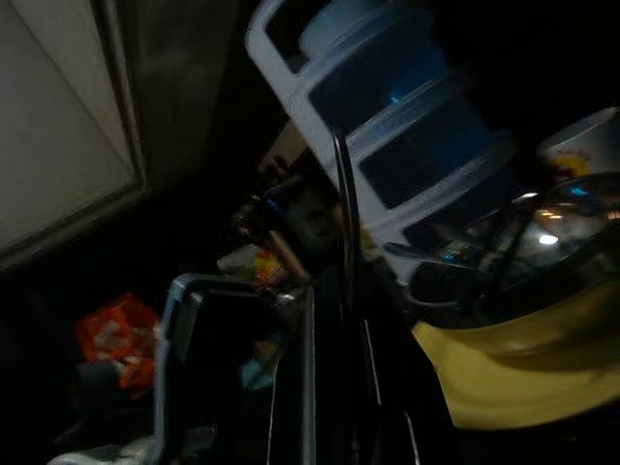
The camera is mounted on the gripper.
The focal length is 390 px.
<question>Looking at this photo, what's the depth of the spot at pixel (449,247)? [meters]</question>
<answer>approximately 0.363 meters</answer>
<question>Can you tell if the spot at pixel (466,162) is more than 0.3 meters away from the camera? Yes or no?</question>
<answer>yes</answer>
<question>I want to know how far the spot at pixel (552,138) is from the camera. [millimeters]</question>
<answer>approximately 466 millimeters</answer>
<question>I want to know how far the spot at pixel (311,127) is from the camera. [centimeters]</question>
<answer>approximately 52.1 centimeters</answer>
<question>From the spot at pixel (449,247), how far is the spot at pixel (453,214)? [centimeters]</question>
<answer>approximately 10.3 centimeters</answer>
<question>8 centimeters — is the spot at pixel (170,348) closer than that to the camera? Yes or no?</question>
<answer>no</answer>
